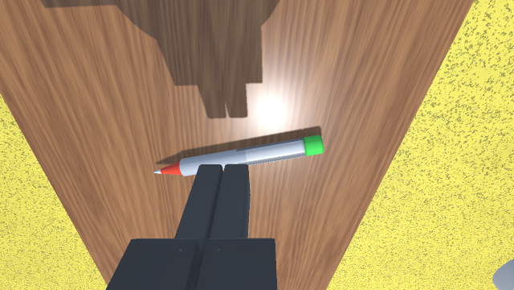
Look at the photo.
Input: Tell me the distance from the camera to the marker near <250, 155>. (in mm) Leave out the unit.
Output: 157
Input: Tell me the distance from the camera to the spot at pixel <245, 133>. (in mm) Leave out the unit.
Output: 160
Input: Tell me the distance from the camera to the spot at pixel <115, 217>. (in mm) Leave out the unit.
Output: 212
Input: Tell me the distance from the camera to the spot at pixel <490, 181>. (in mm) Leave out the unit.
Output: 185
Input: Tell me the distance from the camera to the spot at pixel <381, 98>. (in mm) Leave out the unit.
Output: 145
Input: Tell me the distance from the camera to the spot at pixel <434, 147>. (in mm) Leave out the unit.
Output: 168
